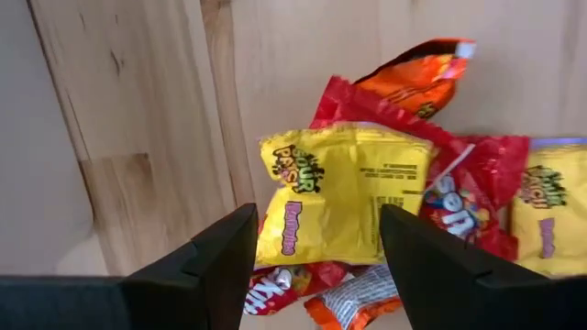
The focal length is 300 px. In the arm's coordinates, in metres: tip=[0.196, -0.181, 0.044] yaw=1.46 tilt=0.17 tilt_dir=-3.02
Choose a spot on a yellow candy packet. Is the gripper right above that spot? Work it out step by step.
Yellow candy packet: at (349, 169)
Going straight down, the gripper lands at: (321, 210)
Gap right in the picture ≈ 0.012 m
Gap up in the picture ≈ 0.014 m
Picture right, in the arm's axes = (cos(yaw), sin(yaw)) = (cos(1.46), sin(1.46)) = (0.111, 0.994)
Picture up, in the arm's axes = (-sin(yaw), cos(yaw)) = (-0.994, 0.111)
Move = gap right · picture right + gap up · picture up = 0.012 · (0.111, 0.994) + 0.014 · (-0.994, 0.111) = (-0.013, 0.013) m
New position = tip + move = (0.196, -0.181) + (-0.013, 0.013) = (0.183, -0.168) m
Distance to move = √((-0.013)² + 0.013²) = 0.018 m
Lined up (within 0.02 m)? 0.018 < 0.02, so yes
